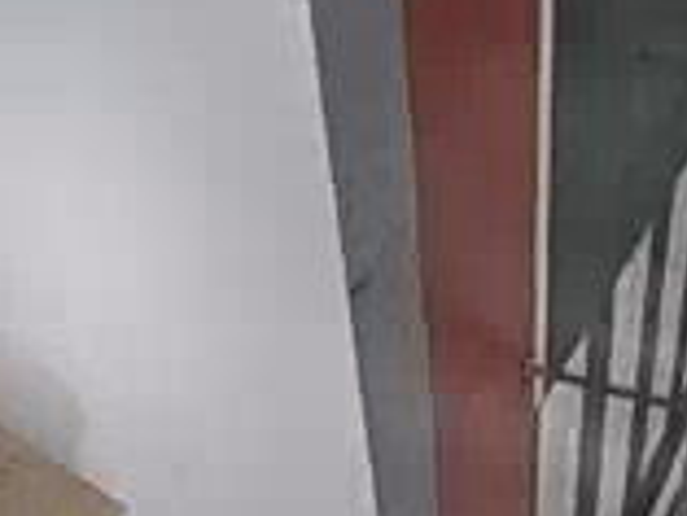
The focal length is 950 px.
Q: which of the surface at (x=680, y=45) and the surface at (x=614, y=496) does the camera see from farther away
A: Of the two, the surface at (x=680, y=45) and the surface at (x=614, y=496), the farther is the surface at (x=614, y=496).
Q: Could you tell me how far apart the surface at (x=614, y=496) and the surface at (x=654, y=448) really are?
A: The 3D distance between the surface at (x=614, y=496) and the surface at (x=654, y=448) comes to 33.9 inches.
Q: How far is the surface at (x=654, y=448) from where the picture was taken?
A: The surface at (x=654, y=448) appears at a camera distance of 242.0 inches.
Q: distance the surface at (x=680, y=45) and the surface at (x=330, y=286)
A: The actual distance between the surface at (x=680, y=45) and the surface at (x=330, y=286) is close to 170.9 inches.
